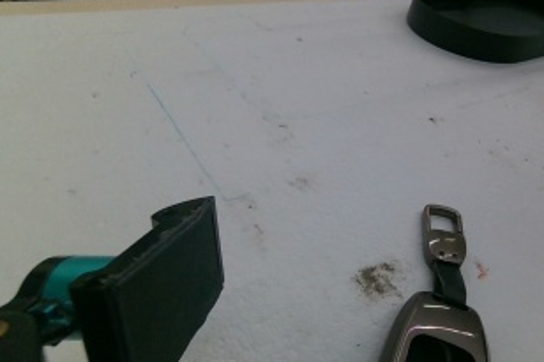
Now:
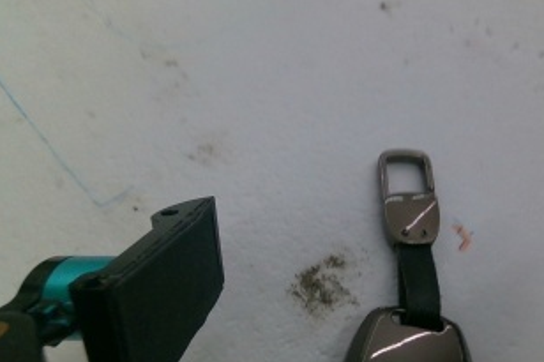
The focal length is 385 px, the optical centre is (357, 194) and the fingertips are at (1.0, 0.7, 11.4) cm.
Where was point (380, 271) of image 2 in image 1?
[419, 280]
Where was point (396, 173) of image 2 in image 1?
[435, 221]
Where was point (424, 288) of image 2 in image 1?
[455, 286]
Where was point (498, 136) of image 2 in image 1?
[511, 212]
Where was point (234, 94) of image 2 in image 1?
[324, 152]
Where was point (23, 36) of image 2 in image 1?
[188, 93]
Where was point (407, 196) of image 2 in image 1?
[444, 232]
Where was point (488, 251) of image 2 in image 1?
[500, 282]
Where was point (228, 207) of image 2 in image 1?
[314, 219]
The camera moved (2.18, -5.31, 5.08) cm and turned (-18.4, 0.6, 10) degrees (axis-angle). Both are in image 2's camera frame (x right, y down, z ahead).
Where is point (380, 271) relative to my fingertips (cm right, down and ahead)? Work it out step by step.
Same point in image 1: (419, 280)
Lens distortion: small
Without the rotation = (419, 280) rotated by (18.4, -0.6, -10) degrees = (417, 144)
Shift in y = 144 - 271 = -127 px
Pixels from centre = 144 - 194 = -50 px
Depth = (focal length * move down - pixels from centre * move ahead) / shift = (385 * (-5.31) - (-50) * 5.08) / (-127) = (-2044.35 - (-254)) / (-127) = -1790.35 / (-127) = 14.1 cm
Right of the camera = (x - centre x) * depth / focal length = (380 - 357) * 14.1 / 385 = 0.8 cm
Down from the camera = (y - centre y) * depth / focal length = (271 - 194) * 14.1 / 385 = 2.8 cm
From the fingertips = (right, down, depth) - fingertips = (0.8, 2.8, 14.1) - (1.0, 0.7, 11.4) = (-0.2, 2.1, 2.7) cm
Is that point where the fingertips would close? no
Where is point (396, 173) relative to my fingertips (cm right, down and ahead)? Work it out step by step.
Same point in image 1: (435, 221)
Lens distortion: small
Without the rotation = (435, 221) rotated by (18.4, -0.6, -10) degrees = (426, 82)
Shift in y = 82 - 173 = -91 px
Pixels from centre = 82 - 194 = -112 px
Depth = (focal length * move down - pixels from centre * move ahead) / shift = (385 * (-5.31) - (-112) * 5.08) / (-91) = (-2044.35 - (-568.96)) / (-91) = -1475.39 / (-91) = 16.2 cm
Right of the camera = (x - centre x) * depth / focal length = (396 - 357) * 16.2 / 385 = 1.6 cm
Down from the camera = (y - centre y) * depth / focal length = (173 - 194) * 16.2 / 385 = -0.9 cm
From the fingertips = (right, down, depth) - fingertips = (1.6, -0.9, 16.2) - (1.0, 0.7, 11.4) = (0.6, -1.6, 4.8) cm
Is that point where the fingertips would close? no
